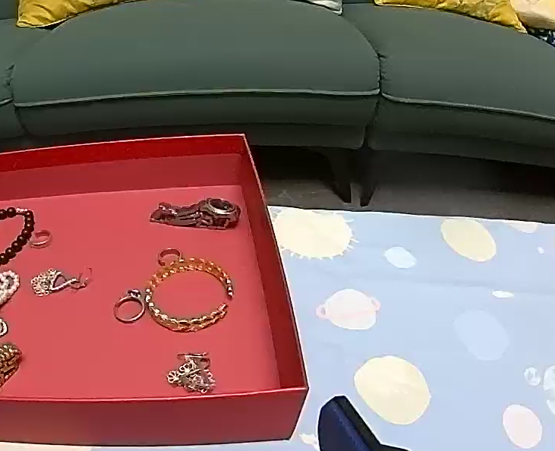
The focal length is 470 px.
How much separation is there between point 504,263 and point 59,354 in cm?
33.9

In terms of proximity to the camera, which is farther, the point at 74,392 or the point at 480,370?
the point at 480,370

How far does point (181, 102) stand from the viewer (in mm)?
814

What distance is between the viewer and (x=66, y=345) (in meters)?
0.256

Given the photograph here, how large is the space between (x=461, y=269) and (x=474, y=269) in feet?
0.043

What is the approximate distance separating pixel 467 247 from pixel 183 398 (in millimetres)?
273

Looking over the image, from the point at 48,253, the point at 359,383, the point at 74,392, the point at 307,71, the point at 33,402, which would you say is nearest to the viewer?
the point at 33,402

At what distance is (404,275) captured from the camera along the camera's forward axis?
33.1 cm

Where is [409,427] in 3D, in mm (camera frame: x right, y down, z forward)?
(79, 107, 236)

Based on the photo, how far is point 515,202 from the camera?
3.869 feet

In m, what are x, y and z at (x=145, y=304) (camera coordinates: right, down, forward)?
(-0.084, 0.051, 0.287)

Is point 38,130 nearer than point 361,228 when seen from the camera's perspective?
No

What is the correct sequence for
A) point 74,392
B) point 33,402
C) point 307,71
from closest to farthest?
1. point 33,402
2. point 74,392
3. point 307,71

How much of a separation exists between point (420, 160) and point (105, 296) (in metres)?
1.142

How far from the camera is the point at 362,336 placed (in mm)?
284

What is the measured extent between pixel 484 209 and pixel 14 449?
116.8 centimetres

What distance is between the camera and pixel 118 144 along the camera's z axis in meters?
0.360

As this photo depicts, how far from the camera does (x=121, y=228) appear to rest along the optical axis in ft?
1.143

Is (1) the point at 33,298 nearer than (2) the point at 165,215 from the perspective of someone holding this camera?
Yes

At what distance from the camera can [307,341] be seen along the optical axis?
27.8 centimetres

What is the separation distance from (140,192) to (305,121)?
569mm

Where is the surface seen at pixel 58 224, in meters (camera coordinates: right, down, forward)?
(-0.174, -0.003, 0.345)

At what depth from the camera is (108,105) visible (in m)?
0.802
